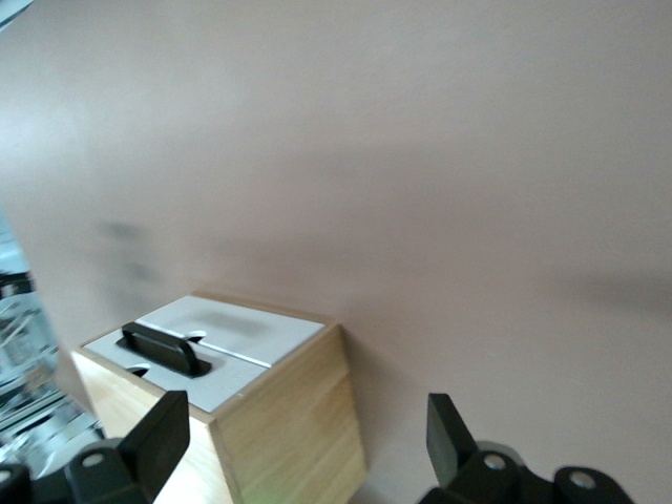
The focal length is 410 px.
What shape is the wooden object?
Box-shaped
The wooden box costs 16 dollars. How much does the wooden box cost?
16 dollars
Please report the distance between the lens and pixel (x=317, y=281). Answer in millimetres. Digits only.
519
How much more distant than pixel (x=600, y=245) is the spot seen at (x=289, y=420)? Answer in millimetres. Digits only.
146
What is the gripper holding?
Nothing
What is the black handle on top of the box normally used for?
Gripping to lift or pull
